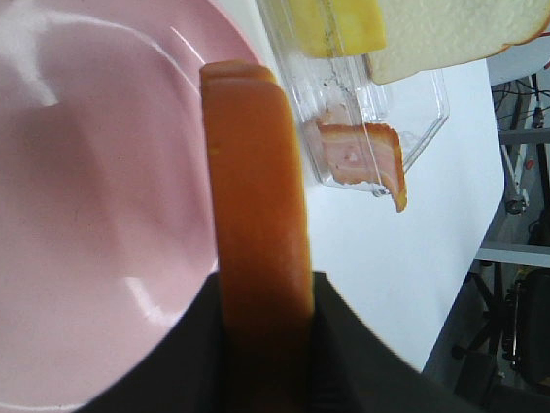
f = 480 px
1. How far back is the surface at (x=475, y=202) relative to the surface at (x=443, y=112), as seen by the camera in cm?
21.5cm
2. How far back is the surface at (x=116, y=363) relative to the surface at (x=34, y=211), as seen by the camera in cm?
3.1cm
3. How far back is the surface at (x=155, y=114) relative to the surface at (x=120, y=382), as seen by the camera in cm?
15.7cm
